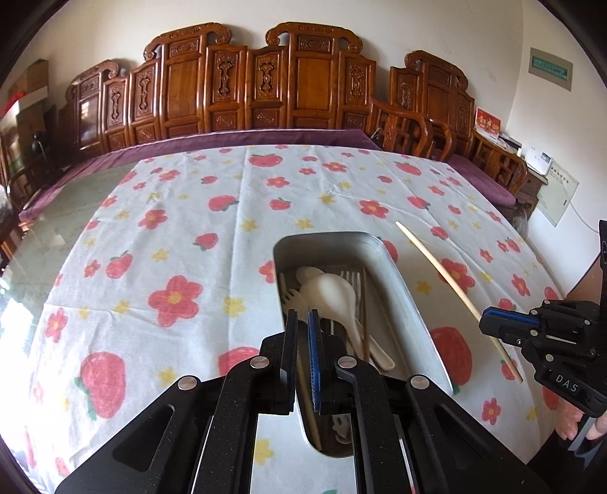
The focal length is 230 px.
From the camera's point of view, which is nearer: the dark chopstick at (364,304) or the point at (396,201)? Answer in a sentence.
In the depth comparison of the dark chopstick at (364,304) and the point at (396,201), the closer one is the dark chopstick at (364,304).
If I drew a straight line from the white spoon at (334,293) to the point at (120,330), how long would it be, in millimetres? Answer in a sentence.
The 3D distance between the white spoon at (334,293) and the point at (120,330) comes to 244 millimetres.
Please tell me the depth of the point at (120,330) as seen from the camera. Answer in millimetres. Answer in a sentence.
The distance from the camera to the point at (120,330) comes out to 198 millimetres.
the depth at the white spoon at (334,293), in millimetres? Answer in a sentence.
From the viewpoint of this photo, the white spoon at (334,293) is 214 millimetres away.
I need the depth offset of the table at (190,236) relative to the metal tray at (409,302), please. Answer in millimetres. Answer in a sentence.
The depth gap between the metal tray at (409,302) and the farther table at (190,236) is 111 millimetres.
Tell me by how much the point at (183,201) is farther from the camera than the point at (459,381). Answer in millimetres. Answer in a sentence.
With the point at (459,381) set to zero depth, the point at (183,201) sits at 187 millimetres.
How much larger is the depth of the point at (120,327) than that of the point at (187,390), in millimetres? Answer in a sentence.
Relative to the camera, the point at (120,327) is deeper than the point at (187,390) by 138 millimetres.
